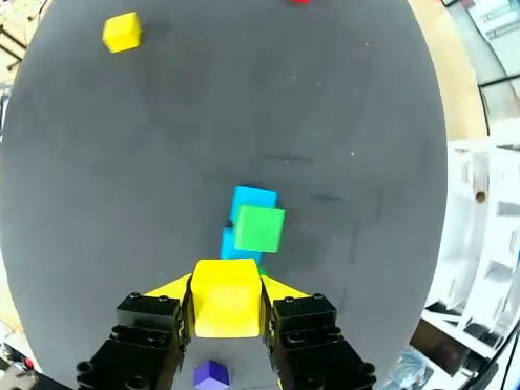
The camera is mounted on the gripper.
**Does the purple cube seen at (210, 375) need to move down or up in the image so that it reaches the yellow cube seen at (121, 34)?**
Up

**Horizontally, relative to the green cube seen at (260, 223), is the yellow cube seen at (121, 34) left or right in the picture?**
Left

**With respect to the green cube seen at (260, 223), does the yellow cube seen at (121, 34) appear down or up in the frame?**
Up

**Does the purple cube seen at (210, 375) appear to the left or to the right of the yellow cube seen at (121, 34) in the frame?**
Right

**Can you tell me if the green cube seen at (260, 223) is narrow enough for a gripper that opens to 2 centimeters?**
No

